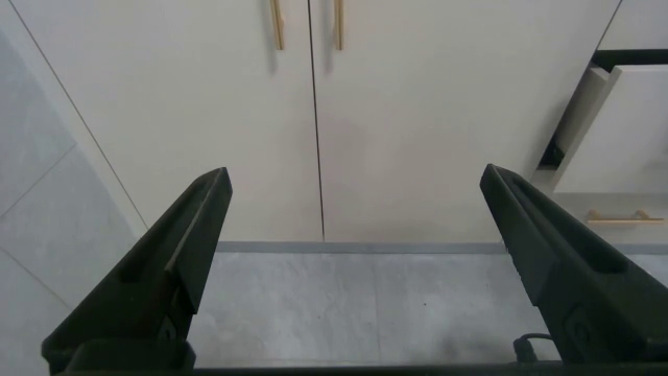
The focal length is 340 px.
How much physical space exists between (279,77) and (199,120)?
16.3 centimetres

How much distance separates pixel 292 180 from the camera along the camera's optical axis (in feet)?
2.161

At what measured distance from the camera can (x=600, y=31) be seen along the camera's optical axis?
45.6cm

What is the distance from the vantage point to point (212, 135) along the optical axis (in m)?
0.591

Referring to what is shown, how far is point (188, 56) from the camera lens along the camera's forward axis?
49.6cm

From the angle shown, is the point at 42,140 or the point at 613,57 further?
the point at 42,140

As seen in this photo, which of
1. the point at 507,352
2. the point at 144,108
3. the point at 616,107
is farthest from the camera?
the point at 507,352

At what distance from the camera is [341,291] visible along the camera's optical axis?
826 mm

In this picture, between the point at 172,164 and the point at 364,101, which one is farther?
the point at 172,164

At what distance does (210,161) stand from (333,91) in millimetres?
271

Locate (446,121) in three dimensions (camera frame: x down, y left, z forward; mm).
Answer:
(-116, -190, 559)

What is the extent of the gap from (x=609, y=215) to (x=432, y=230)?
0.369m

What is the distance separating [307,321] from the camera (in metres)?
0.777

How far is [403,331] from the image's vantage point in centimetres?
75.2

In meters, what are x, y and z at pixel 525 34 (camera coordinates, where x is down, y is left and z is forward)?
(-0.216, -0.268, 0.461)

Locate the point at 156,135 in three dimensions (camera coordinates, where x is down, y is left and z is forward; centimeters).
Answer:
(-9.9, 31.0, 59.6)

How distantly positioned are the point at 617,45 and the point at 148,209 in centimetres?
87.9

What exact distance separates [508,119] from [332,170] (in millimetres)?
314

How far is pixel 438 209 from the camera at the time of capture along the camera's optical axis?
2.319 ft

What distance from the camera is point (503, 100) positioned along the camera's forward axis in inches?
20.86

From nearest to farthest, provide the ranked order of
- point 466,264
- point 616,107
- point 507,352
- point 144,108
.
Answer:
1. point 616,107
2. point 144,108
3. point 507,352
4. point 466,264

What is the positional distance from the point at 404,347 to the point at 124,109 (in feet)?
2.334

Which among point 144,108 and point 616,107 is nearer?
point 616,107
